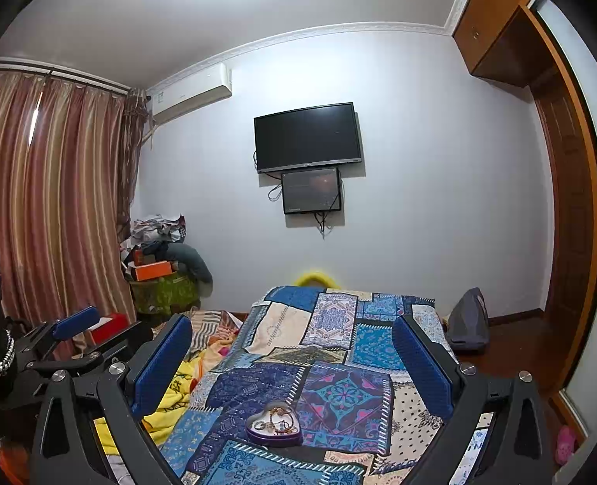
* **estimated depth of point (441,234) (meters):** 1.45
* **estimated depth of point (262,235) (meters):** 1.76
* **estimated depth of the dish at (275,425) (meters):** 0.34
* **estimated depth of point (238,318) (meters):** 1.21
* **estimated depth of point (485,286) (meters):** 1.40
